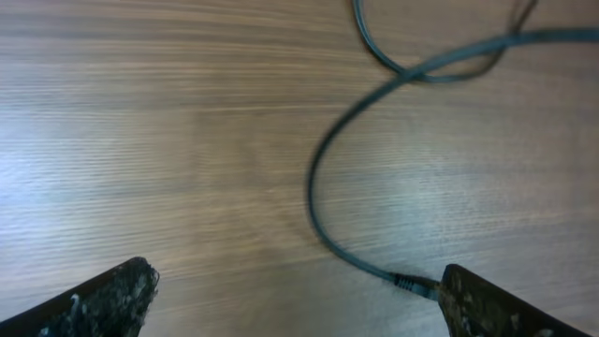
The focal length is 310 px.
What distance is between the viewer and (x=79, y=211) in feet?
0.554

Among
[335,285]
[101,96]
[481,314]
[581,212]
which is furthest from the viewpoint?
[581,212]

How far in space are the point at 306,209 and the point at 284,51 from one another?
11.4 cm

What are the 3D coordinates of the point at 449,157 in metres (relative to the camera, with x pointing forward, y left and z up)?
(0.259, -0.128, 0.010)

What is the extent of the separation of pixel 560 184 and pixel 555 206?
2.4 centimetres

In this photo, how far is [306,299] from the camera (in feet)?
0.685

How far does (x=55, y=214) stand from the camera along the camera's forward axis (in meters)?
0.165

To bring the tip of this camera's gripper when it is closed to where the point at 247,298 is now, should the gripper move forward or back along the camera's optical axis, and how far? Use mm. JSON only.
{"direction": "forward", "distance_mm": 101}

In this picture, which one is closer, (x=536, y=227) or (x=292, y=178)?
(x=292, y=178)

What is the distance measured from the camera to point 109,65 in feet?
0.587

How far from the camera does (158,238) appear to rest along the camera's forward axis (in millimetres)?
181

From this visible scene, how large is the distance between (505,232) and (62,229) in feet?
1.113

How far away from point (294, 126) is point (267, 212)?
62 mm

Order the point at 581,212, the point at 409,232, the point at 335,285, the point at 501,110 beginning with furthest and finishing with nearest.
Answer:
the point at 581,212
the point at 501,110
the point at 409,232
the point at 335,285

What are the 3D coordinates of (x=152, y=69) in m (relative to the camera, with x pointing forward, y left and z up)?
(0.187, 0.092, 0.062)

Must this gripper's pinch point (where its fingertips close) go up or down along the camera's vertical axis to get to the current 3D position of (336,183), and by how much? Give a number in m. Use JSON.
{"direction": "up", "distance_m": 0.024}

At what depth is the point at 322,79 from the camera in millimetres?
225

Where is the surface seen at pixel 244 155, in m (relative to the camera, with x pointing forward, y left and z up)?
(0.202, 0.037, 0.009)

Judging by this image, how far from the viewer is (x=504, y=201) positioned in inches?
10.93

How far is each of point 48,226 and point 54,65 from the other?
0.294 feet

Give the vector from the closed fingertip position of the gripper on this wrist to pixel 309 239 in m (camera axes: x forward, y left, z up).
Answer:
(0.117, -0.007, -0.015)

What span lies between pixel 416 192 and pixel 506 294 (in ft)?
0.589

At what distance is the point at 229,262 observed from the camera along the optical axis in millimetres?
194

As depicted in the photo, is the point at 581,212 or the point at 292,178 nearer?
the point at 292,178

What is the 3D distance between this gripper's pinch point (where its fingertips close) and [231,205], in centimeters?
11.1

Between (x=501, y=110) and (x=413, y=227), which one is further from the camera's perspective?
(x=501, y=110)

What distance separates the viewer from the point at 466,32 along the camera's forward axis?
0.277m
